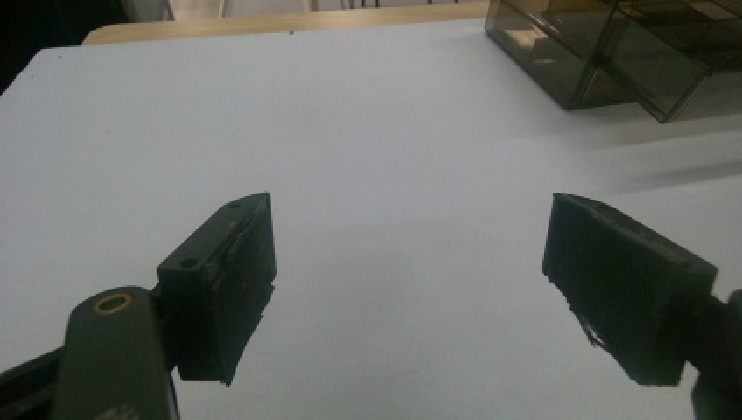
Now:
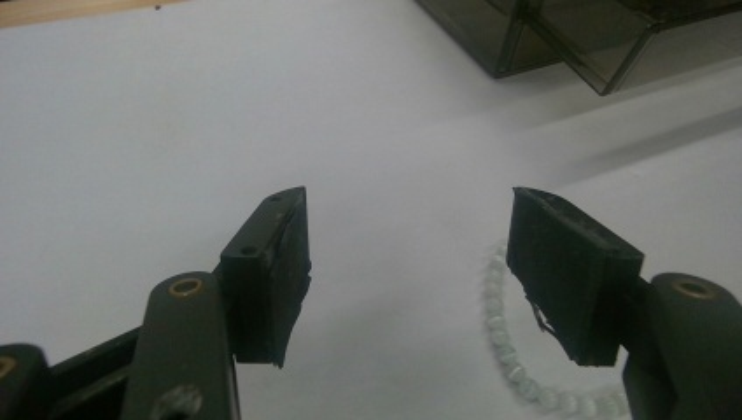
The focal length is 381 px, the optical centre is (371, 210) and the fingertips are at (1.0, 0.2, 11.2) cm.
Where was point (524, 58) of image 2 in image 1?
[594, 96]
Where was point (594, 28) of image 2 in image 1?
[658, 72]
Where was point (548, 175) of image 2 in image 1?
[603, 188]
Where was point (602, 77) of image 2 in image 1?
[662, 110]
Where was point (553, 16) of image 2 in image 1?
[623, 63]
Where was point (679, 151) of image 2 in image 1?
[728, 179]
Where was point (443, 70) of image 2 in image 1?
[523, 101]
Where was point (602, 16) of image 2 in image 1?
[665, 63]
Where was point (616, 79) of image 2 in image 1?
[675, 110]
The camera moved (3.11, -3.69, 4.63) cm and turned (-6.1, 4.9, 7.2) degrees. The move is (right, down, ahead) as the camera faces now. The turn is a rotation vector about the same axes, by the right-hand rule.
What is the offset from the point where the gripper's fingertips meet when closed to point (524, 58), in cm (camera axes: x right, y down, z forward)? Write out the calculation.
In image 1: (594, 96)
Lens distortion: small
Without the rotation = (594, 96) rotated by (6.1, -4.9, -7.2) degrees = (542, 31)
Shift in y = 31 - 58 = -27 px
Pixels from centre = 31 - 210 = -179 px
Depth = (focal length · move down - pixels from centre · move ahead) / shift = (381 · (-3.69) - (-179) · 4.63) / (-27) = (-1405.89 - (-828.77)) / (-27) = -577.12 / (-27) = 21.4 cm
Right of the camera = (x - centre x) · depth / focal length = (524 - 371) · 21.4 / 381 = 8.6 cm
Down from the camera = (y - centre y) · depth / focal length = (58 - 210) · 21.4 / 381 = -8.5 cm
From the fingertips = (right, down, depth) - fingertips = (8.6, -8.5, 21.4) - (1.0, 0.2, 11.2) = (7.6, -8.7, 10.2) cm
Between the fingers? no
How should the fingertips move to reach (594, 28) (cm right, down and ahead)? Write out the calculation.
In image 1: (658, 72)
Lens distortion: small
Without the rotation = (658, 72) rotated by (6.1, -4.9, -7.2) degrees = (601, 0)
Shift in y = 0 - 28 = -28 px
Pixels from centre = 0 - 210 = -210 px
Depth = (focal length · move down - pixels from centre · move ahead) / shift = (381 · (-3.69) - (-210) · 4.63) / (-28) = (-1405.89 - (-972.3)) / (-28) = -433.59 / (-28) = 15.5 cm
Right of the camera = (x - centre x) · depth / focal length = (594 - 371) · 15.5 / 381 = 9.1 cm
Down from the camera = (y - centre y) · depth / focal length = (28 - 210) · 15.5 / 381 = -7.4 cm
From the fingertips = (right, down, depth) - fingertips = (9.1, -7.4, 15.5) - (1.0, 0.2, 11.2) = (8.1, -7.6, 4.3) cm
Between the fingers? no
